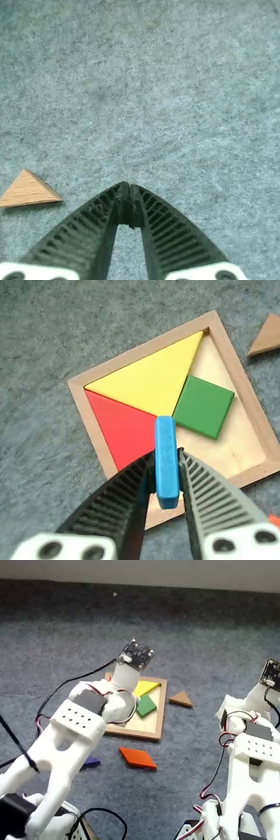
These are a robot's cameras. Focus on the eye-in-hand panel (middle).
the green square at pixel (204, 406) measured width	0.035 m
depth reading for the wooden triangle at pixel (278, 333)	0.186 m
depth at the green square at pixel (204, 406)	0.186 m
